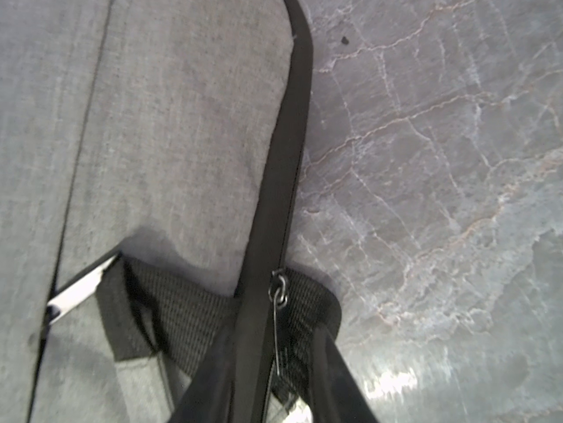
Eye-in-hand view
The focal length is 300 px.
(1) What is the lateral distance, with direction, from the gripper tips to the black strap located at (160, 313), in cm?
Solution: 4.3 cm to the left.
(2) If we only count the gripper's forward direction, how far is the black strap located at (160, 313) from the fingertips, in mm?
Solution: That'd be 21 mm.
